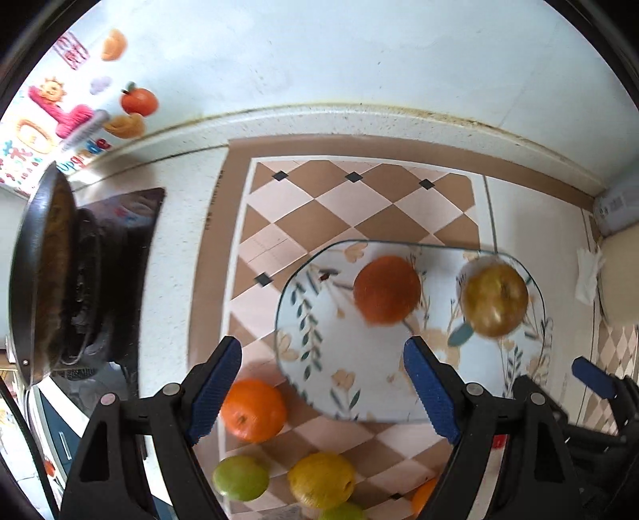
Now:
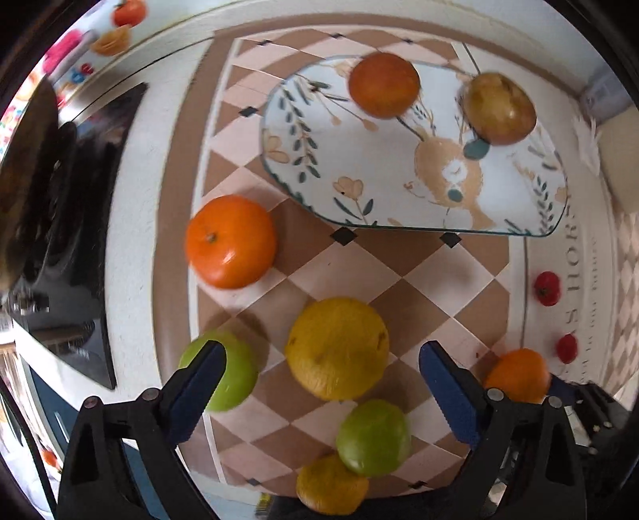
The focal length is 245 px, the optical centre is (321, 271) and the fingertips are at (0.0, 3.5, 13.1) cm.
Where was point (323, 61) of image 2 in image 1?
[334, 244]
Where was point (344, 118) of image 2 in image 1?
[347, 310]
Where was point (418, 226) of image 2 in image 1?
[387, 419]
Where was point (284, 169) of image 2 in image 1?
[293, 367]
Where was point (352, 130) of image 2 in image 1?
[353, 324]
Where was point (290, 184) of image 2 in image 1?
[298, 383]
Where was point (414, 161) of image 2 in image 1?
[401, 354]
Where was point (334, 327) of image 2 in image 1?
[319, 481]
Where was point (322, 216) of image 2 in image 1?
[319, 410]
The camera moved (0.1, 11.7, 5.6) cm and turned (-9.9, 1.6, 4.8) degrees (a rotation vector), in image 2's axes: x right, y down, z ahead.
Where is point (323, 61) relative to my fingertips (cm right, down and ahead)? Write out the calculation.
In image 1: (334, 244)
Lens distortion: too large to triangulate
Depth ≈ 14.9 cm
Right of the camera ≈ 0.2 cm
Down from the camera ≈ -17.5 cm
Offset = (right, down, depth) - fingertips = (0.2, -17.5, 14.9) - (0.0, 3.5, 13.1) = (0.2, -21.0, 1.8) cm
Between the fingers? no
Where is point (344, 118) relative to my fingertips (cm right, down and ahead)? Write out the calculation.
In image 1: (347, 310)
Lens distortion: too large to triangulate
Depth ≈ 16.6 cm
Right of the camera ≈ 1.8 cm
Down from the camera ≈ -12.1 cm
Offset = (right, down, depth) - fingertips = (1.8, -12.1, 16.6) - (0.0, 3.5, 13.1) = (1.8, -15.6, 3.5) cm
Between the fingers? no
